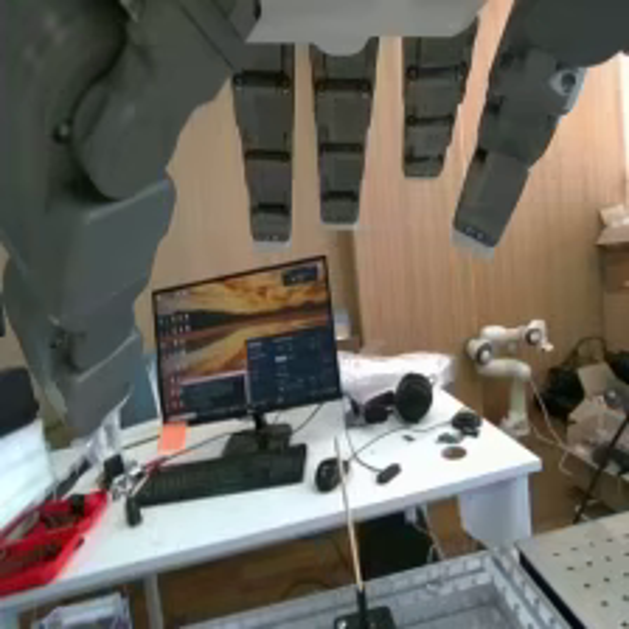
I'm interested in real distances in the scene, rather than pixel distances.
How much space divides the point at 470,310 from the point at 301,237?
1.261 meters

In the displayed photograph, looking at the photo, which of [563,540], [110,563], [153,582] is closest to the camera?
[563,540]

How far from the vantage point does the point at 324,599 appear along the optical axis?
0.491 meters

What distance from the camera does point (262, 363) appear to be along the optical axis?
3.718 ft

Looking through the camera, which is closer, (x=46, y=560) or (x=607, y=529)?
(x=607, y=529)

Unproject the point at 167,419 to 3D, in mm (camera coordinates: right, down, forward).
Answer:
(-450, 239, 1141)

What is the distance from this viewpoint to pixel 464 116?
2.697 metres

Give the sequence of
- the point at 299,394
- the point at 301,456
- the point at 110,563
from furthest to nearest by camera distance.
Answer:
1. the point at 299,394
2. the point at 301,456
3. the point at 110,563

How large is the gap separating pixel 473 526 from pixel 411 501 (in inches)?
7.23

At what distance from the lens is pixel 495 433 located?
0.959 m

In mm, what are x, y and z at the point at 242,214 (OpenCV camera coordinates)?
(-533, -523, 2713)

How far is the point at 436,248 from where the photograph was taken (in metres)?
2.687

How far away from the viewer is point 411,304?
267.0 cm

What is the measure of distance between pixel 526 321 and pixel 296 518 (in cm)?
256.7

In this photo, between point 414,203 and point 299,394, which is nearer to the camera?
point 299,394

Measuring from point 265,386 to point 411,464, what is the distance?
452 mm

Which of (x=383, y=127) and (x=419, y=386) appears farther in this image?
(x=383, y=127)

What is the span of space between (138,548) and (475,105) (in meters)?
2.837

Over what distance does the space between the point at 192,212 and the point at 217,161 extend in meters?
0.320

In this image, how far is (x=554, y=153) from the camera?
2.771 metres

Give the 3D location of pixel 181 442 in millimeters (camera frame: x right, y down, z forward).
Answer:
(-396, 280, 1105)

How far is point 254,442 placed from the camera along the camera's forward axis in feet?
3.747

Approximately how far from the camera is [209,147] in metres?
2.683
